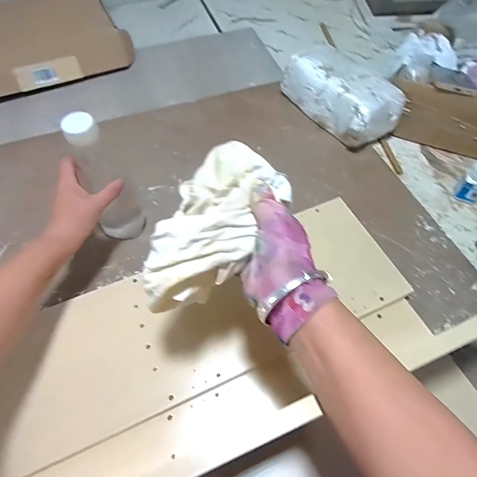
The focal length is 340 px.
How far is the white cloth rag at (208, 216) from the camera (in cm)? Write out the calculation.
Opposite edges: (262, 156), (151, 311)
Actual size ≈ 17.3 cm
Apparent size = sqrt((262 - 151)^2 + (311 - 156)^2) = 191 px
Distance from the camera = focal length * actual size / apparent size = 340 * 17.3 / 191 = 30.8 cm
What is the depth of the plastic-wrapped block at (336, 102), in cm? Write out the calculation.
Opposite edges: (292, 56), (392, 132)
Actual size ≈ 26.4 cm
Apparent size = sqrt((392 - 292)^2 + (132 - 56)^2) = 126 px
Distance from the camera = focal length * actual size / apparent size = 340 * 26.4 / 126 = 71.2 cm
